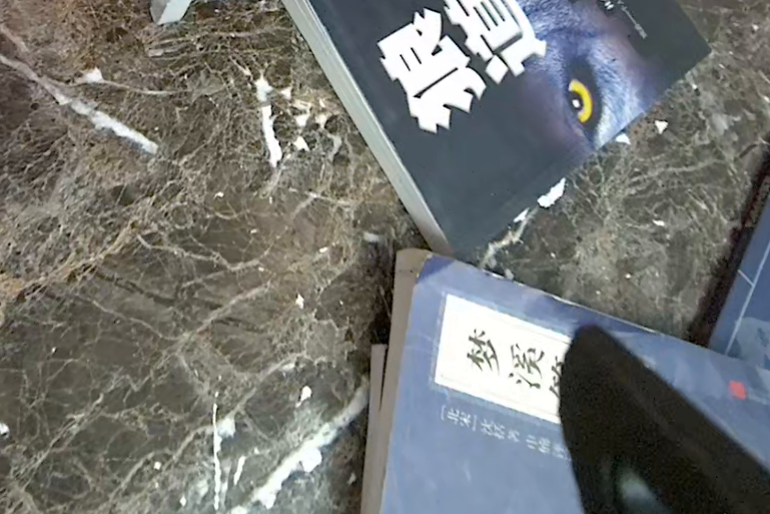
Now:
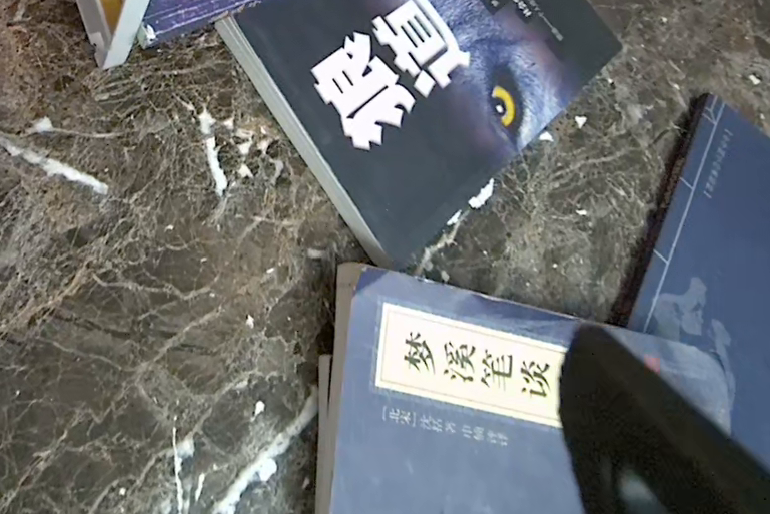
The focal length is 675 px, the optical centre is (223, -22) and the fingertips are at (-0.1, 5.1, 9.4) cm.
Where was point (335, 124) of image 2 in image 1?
[401, 103]
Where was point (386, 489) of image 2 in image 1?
[440, 494]
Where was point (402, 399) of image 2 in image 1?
[463, 400]
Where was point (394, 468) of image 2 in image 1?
[450, 472]
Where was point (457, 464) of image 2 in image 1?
[518, 476]
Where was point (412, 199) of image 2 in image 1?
[479, 190]
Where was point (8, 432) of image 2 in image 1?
[41, 390]
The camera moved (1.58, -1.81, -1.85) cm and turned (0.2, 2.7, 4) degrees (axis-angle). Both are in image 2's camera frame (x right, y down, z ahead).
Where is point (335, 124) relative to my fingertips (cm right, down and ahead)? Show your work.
Match in image 1: (401, 103)
Lens distortion: small
Without the rotation = (401, 103) rotated by (-0.2, -2.7, -4) degrees = (376, 93)
Parallax in x = 376 - 335 = 41 px
Pixels from centre = 376 - 223 = 153 px
Depth = (focal length * move right - pixels from centre * move ahead) / parallax = (675 * 1.58 - 153 * (-1.85)) / 41 = (1066.5 - (-283.05)) / 41 = 1349.55 / 41 = 32.9 cm
Right of the camera ≈ 5.5 cm
Down from the camera ≈ 6.7 cm
From the fingertips = (right, down, depth) - fingertips = (5.5, 6.7, 32.9) - (-0.1, 5.1, 9.4) = (5.6, 1.6, 23.5) cm
Between the fingers? no
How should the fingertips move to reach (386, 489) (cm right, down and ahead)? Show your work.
Match in image 1: (440, 494)
Lens distortion: small
Without the rotation = (440, 494) rotated by (-0.2, -2.7, -4) degrees = (441, 475)
Parallax in x = 441 - 386 = 55 px
Pixels from centre = 441 - 223 = 218 px
Depth = (focal length * move right - pixels from centre * move ahead) / parallax = (675 * 1.58 - 218 * (-1.85)) / 55 = (1066.5 - (-403.3)) / 55 = 1469.8 / 55 = 26.7 cm
Right of the camera ≈ 6.5 cm
Down from the camera ≈ 18.9 cm
From the fingertips = (right, down, depth) - fingertips = (6.5, 18.9, 26.7) - (-0.1, 5.1, 9.4) = (6.6, 13.8, 17.3) cm
Between the fingers? no
